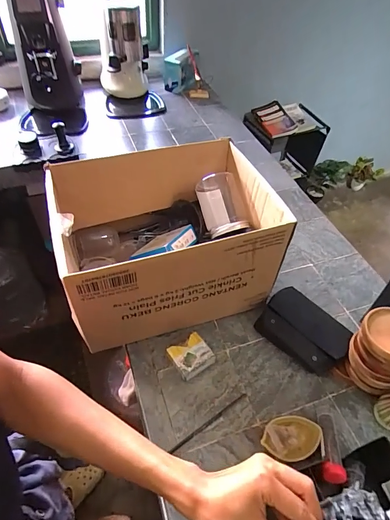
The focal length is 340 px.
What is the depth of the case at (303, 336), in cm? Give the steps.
Edge pixels: (267, 303), (343, 360)
Real size ≈ 19.9 cm
Apparent size = sqrt((343 - 267)^2 + (360 - 303)^2) = 95 px
Depth = focal length * real size / apparent size = 340 * 19.9 / 95 = 71.2 cm
